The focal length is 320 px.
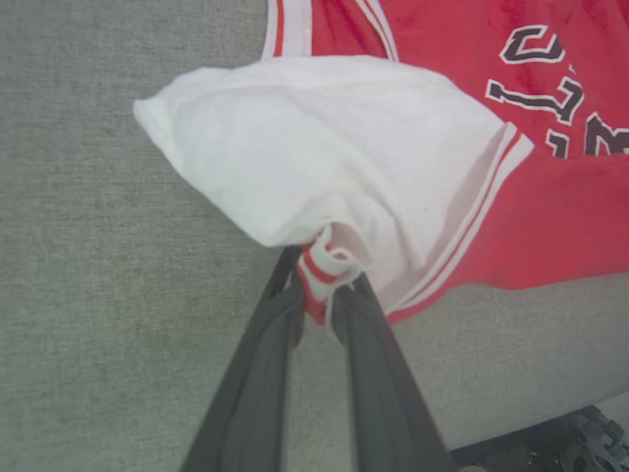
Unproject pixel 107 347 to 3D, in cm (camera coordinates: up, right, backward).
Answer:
(-4.5, -8.3, -13.2)

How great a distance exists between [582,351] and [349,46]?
23.6cm

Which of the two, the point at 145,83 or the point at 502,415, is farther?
the point at 502,415

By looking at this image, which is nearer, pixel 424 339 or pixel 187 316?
pixel 187 316

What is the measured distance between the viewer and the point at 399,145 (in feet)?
0.39

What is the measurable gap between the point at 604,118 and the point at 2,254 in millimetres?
336

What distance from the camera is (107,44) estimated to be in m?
0.14

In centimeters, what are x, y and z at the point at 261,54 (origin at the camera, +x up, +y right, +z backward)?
(8.9, -2.6, -15.4)

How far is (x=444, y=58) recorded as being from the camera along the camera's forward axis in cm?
16.9

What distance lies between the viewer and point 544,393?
0.19 meters

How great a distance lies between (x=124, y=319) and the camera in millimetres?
134

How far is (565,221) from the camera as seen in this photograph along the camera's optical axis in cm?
17.1

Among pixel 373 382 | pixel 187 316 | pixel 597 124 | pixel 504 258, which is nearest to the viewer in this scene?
pixel 373 382

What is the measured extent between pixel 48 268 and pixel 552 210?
0.784 feet

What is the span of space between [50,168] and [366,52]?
0.499 ft

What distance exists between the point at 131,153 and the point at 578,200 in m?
0.23

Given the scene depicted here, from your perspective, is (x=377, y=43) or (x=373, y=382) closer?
(x=373, y=382)

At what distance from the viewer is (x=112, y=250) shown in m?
0.13

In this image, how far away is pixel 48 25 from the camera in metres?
0.14

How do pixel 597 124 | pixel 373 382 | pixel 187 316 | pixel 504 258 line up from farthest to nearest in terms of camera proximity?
pixel 597 124 > pixel 504 258 > pixel 187 316 > pixel 373 382

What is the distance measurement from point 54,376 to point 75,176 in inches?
3.13

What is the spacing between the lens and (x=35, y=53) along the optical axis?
13.3 centimetres

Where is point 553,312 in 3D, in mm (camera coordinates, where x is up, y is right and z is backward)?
(-47, 147, -189)
